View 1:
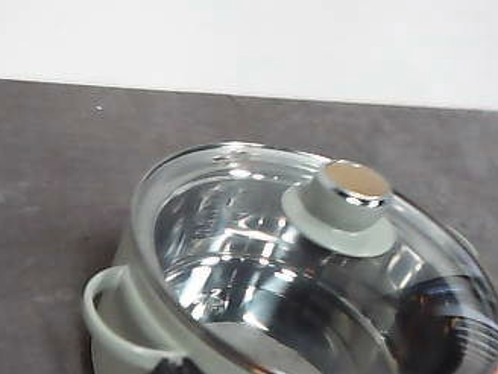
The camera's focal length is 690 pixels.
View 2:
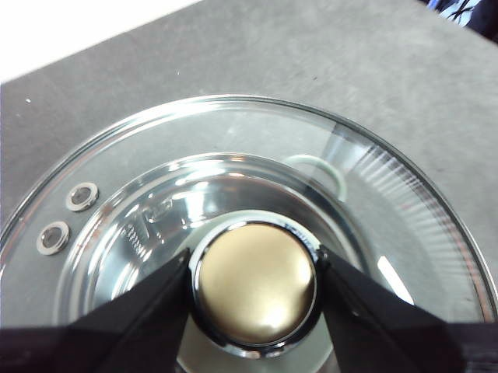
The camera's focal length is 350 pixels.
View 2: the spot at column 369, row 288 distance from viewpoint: 11 cm
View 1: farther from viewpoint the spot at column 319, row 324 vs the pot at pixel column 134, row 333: the spot at column 319, row 324
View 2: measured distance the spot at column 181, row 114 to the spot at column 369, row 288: 17 cm
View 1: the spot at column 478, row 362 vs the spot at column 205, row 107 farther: the spot at column 205, row 107
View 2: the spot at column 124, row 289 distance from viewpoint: 11 cm
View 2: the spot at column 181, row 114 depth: 24 cm
